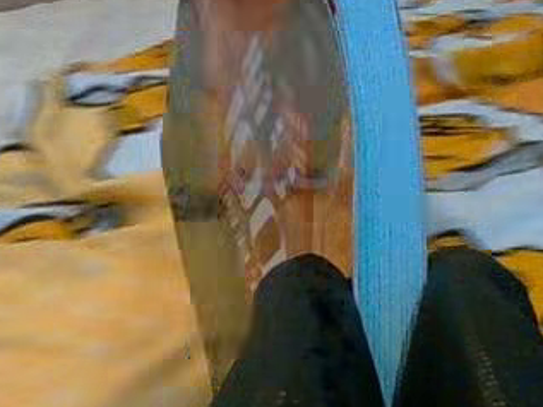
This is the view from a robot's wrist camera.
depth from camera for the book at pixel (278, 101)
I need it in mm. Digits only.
138

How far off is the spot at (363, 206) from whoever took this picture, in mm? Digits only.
88

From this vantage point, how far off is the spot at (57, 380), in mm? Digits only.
283

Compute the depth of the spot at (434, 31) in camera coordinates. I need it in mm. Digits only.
838

